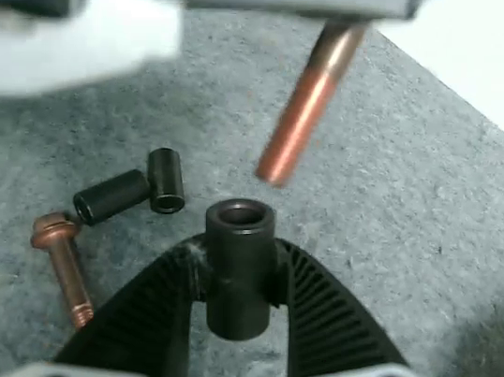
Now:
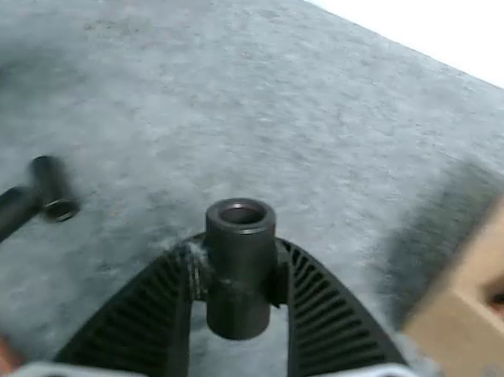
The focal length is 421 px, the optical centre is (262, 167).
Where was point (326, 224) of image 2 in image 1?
[403, 294]
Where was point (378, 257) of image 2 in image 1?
[447, 343]
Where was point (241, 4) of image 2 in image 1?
[362, 52]
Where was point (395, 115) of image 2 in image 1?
[490, 204]
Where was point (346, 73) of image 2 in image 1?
[448, 147]
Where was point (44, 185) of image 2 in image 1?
[162, 177]
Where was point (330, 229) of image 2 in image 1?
[406, 300]
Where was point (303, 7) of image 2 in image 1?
[419, 71]
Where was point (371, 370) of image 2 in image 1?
on the gripper
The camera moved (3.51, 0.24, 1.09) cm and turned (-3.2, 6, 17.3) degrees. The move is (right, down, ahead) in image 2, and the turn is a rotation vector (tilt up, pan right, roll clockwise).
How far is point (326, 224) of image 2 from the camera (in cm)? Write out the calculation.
In image 1: (403, 294)
Lens distortion: small
Without the rotation = (403, 294) rotated by (3.2, -6, -17.3) degrees = (381, 227)
Disparity in x = 381 − 326 = 55 px
Pixels from centre = 381 − 262 = 119 px
Depth = (focal length × move right − pixels from centre × move ahead) / disparity = (421 × 3.51 − 119 × 1.09) / 55 = (1477.71 − 129.71) / 55 = 1348 / 55 = 24.5 cm
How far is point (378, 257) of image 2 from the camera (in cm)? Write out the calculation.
In image 1: (447, 343)
Lens distortion: small
Without the rotation = (447, 343) rotated by (3.2, -6, -17.3) degrees = (432, 257)
Disparity in x = 432 − 378 = 54 px
Pixels from centre = 432 − 262 = 170 px
Depth = (focal length × move right − pixels from centre × move ahead) / disparity = (421 × 3.51 − 170 × 1.09) / 54 = (1477.71 − 185.3) / 54 = 1292.41 / 54 = 23.9 cm
